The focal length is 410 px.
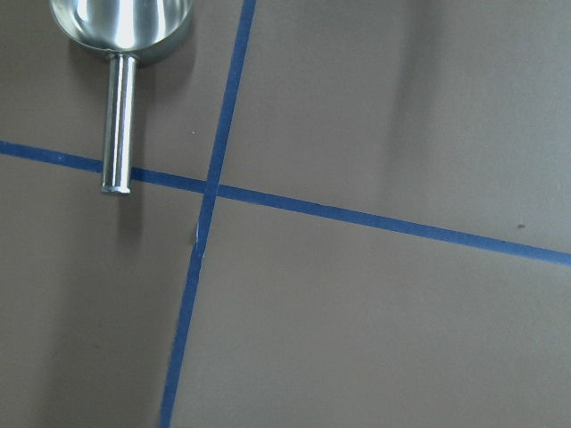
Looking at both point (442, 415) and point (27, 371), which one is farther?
point (442, 415)

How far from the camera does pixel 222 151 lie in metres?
0.327

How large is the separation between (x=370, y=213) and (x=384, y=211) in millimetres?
11

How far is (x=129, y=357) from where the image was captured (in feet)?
1.053

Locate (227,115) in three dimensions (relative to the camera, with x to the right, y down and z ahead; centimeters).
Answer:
(-4.7, -7.7, 32.7)

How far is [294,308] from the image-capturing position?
330 mm

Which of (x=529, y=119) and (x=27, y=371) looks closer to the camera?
(x=27, y=371)

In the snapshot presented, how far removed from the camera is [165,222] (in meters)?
0.324

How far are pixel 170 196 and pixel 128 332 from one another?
11.1 cm

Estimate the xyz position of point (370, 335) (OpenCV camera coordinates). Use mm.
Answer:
(68, 100, 334)

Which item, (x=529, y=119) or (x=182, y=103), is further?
(x=529, y=119)

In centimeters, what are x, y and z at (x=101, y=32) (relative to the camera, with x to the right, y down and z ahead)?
(-13.5, -13.1, 30.0)

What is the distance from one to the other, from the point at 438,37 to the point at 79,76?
0.290 meters

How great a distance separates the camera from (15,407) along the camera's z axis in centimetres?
31.4

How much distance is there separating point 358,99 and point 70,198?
24.0 cm

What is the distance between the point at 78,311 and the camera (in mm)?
318

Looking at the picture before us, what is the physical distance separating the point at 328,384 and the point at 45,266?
0.241 meters

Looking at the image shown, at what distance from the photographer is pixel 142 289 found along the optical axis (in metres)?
0.322

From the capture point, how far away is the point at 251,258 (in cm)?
32.8

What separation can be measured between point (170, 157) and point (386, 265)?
0.193 metres

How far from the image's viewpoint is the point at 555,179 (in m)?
0.347
